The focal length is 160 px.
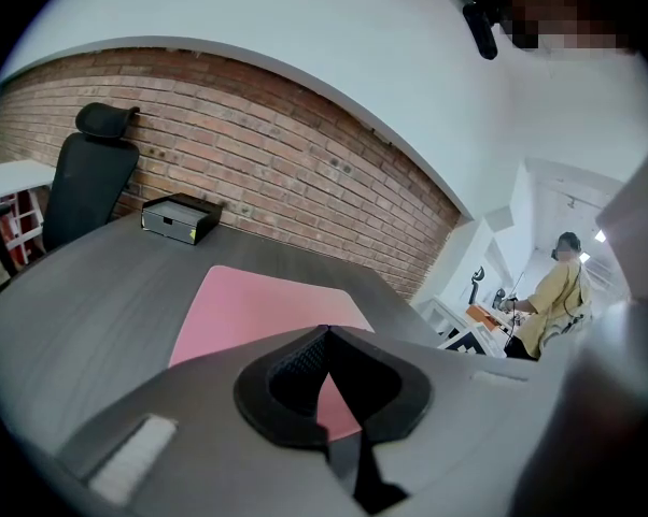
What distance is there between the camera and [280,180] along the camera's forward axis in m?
0.643

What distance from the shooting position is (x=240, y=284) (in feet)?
1.256

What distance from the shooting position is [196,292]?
293 mm

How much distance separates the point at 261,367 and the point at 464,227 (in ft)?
5.146

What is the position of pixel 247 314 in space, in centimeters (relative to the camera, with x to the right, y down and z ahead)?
(-16.1, 11.8, 31.5)

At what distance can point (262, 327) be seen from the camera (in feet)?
0.999

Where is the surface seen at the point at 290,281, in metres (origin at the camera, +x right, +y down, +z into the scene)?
(-0.106, 0.071, 0.499)

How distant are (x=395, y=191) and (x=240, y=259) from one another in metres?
0.845

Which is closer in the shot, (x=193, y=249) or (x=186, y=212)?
(x=193, y=249)

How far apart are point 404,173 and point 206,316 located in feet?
3.416

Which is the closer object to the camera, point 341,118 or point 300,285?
point 300,285

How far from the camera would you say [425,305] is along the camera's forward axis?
1222 millimetres

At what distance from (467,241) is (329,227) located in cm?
112.1

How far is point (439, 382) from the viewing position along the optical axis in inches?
1.67

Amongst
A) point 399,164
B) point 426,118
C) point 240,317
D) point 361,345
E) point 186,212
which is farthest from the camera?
point 399,164

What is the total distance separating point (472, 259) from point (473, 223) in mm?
310

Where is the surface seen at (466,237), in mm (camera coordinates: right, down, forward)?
(1136, -158, 1033)

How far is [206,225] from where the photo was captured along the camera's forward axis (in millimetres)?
480

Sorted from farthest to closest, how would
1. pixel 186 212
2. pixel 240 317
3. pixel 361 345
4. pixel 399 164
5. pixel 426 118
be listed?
pixel 399 164 > pixel 426 118 > pixel 186 212 > pixel 240 317 > pixel 361 345

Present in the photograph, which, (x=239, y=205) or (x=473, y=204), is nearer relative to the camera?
(x=239, y=205)

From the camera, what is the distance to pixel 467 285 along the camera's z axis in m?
1.350

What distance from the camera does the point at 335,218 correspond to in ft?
2.617

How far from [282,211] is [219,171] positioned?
0.325 m
